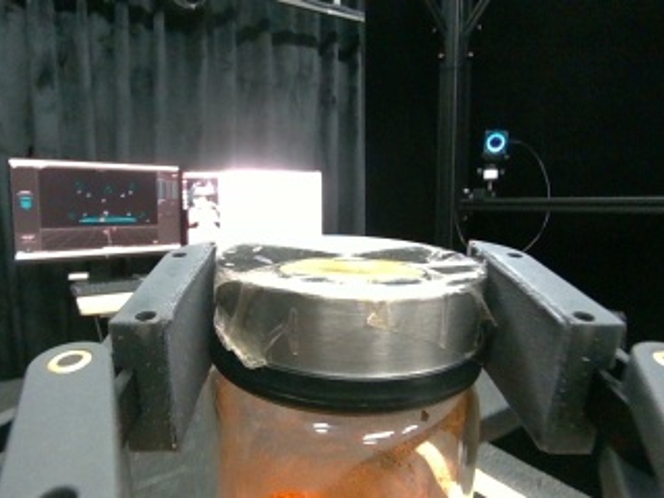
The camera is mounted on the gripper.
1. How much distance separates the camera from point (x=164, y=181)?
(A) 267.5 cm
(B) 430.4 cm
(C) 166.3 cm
(C) 166.3 cm
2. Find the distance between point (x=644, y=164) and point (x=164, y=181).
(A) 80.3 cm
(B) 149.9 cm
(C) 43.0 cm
(B) 149.9 cm
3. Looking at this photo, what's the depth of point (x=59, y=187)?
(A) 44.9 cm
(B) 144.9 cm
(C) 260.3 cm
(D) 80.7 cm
(B) 144.9 cm
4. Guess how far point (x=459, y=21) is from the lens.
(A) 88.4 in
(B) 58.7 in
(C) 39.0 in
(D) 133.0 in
(B) 58.7 in
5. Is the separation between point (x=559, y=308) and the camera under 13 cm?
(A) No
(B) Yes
(B) Yes
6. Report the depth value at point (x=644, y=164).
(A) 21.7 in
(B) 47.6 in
(B) 47.6 in
